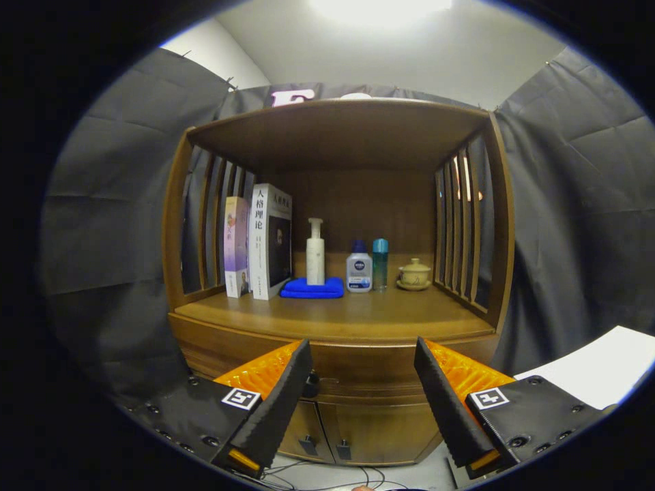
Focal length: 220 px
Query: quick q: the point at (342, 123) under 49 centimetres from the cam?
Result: yes
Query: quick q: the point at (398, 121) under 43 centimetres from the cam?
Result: yes
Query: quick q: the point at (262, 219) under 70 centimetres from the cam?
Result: yes
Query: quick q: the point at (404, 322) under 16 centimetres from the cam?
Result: no
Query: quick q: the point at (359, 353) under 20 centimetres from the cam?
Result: no
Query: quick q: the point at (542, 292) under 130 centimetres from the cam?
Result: yes
